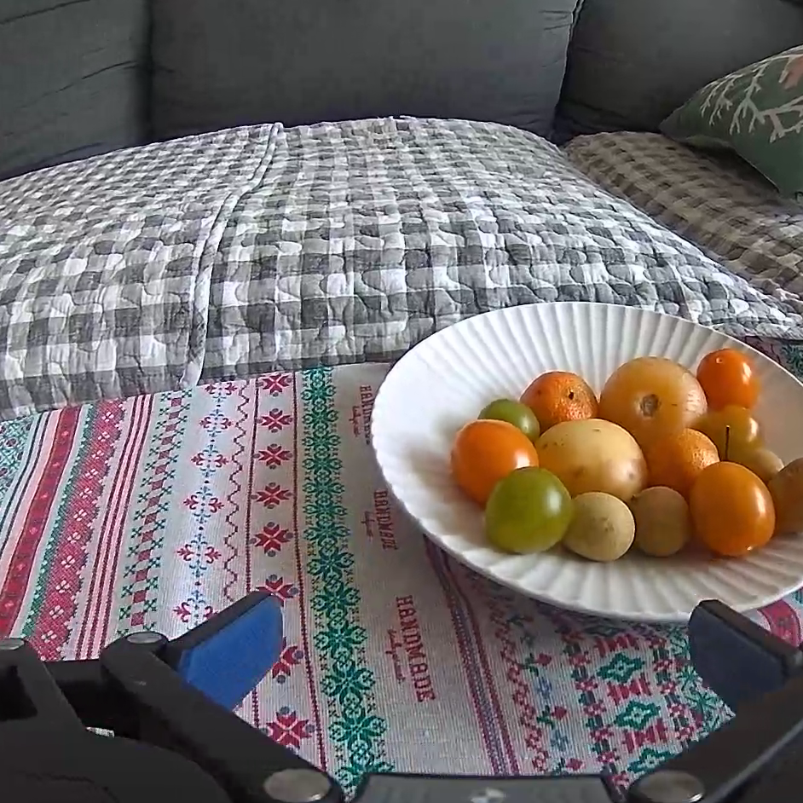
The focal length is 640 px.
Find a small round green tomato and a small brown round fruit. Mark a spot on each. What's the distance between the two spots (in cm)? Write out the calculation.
Small round green tomato: pixel (530, 505), depth ≈ 21.4 cm
Small brown round fruit: pixel (658, 509), depth ≈ 22.9 cm
Difference in the image plane ≈ 4.9 cm
Depth difference = 22.9 − 21.4 = 1.5 cm
Total distance = √(difference in the image plane² + depth difference²) = √(4.9² + 1.5²) = 5.1 cm
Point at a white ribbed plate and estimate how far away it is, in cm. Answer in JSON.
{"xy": [483, 359], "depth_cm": 32.1}
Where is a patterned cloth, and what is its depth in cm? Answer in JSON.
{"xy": [71, 528], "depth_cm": 25.0}
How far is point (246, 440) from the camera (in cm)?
30.3
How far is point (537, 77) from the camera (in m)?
0.73
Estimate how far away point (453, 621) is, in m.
0.22
